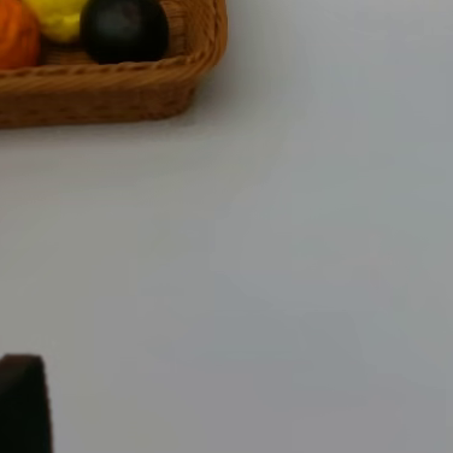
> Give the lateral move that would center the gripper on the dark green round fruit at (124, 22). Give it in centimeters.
11.9cm left.
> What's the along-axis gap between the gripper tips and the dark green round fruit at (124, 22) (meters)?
0.423m.
